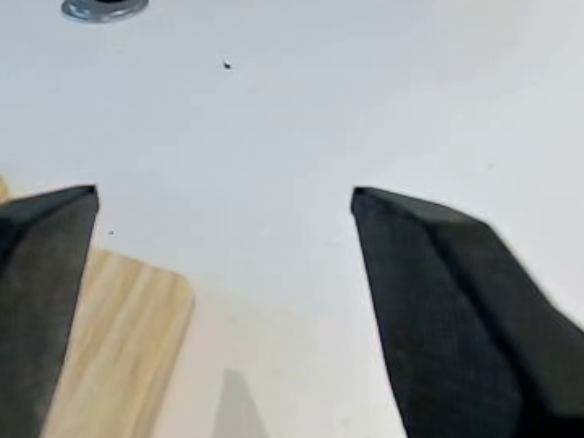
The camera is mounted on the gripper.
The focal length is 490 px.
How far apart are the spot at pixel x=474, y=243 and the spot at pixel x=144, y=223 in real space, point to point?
roughly 5.2 in
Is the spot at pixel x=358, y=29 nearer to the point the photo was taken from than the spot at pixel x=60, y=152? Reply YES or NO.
NO.
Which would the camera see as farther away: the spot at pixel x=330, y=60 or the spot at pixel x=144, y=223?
The spot at pixel x=330, y=60 is the more distant one.
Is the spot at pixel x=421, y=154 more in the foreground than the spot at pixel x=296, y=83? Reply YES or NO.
YES.
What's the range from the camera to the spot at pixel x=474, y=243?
Close to 3.0 in.
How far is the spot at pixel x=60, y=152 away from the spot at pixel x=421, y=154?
It comes to 6.2 in.
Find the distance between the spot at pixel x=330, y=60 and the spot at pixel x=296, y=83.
roughly 1.2 in
